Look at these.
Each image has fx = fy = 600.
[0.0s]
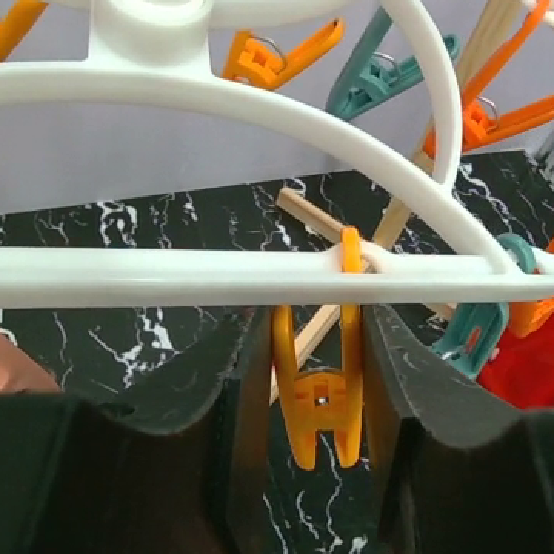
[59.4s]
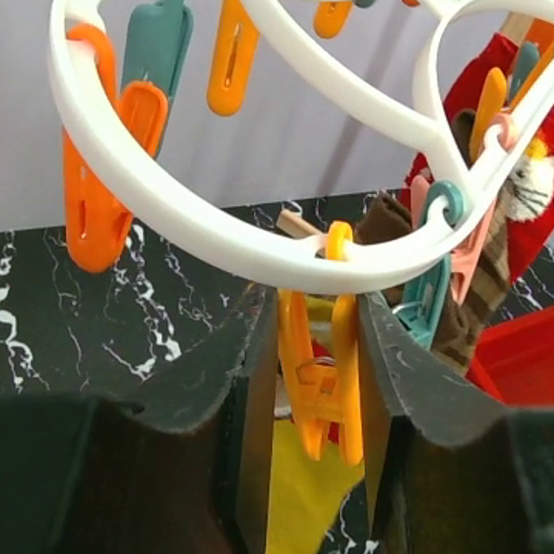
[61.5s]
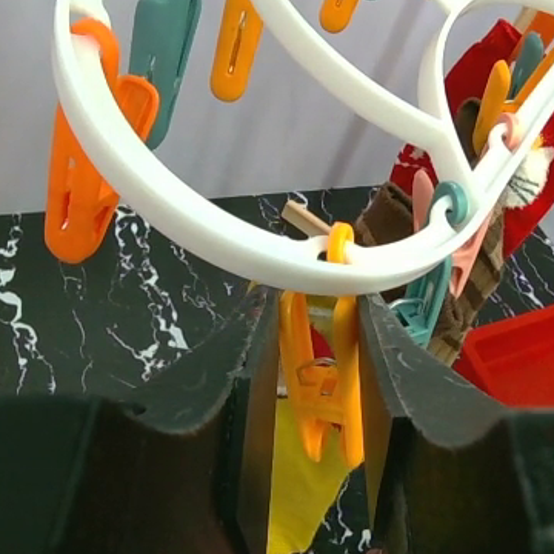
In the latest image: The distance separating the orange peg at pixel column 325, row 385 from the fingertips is 0.030 m.
